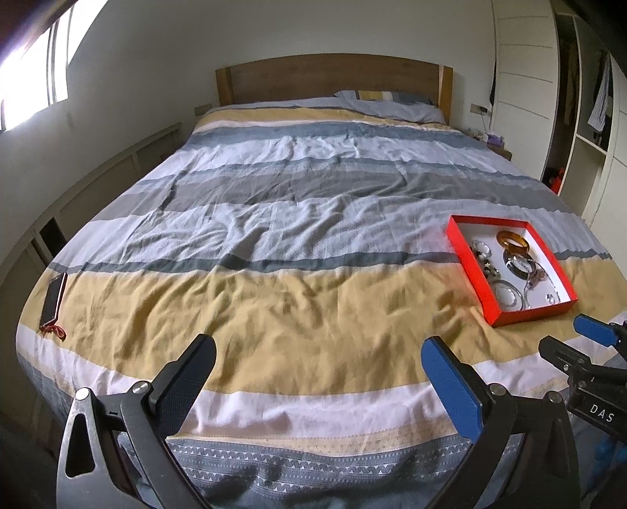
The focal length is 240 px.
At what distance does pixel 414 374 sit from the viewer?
0.209 metres

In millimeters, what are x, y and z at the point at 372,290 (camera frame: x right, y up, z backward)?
(65, -29, -291)

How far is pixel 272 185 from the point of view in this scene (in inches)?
20.89

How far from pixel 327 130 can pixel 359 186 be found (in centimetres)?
62.7

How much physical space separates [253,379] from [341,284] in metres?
0.160

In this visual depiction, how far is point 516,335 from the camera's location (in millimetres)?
226

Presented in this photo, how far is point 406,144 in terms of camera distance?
2.658 ft

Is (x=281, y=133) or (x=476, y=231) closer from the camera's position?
(x=476, y=231)

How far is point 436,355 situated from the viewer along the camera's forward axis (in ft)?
0.299

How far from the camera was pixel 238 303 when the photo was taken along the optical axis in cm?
28.4

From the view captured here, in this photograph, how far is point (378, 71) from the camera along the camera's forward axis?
130.6 centimetres

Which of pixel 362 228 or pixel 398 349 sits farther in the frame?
pixel 362 228

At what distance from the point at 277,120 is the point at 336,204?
3.565ft

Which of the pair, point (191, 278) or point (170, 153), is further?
point (170, 153)

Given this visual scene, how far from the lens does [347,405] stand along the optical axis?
7.59 inches

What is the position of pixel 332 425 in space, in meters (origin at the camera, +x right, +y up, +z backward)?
(0.011, -0.132, -0.170)

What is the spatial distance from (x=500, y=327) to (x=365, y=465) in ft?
0.773
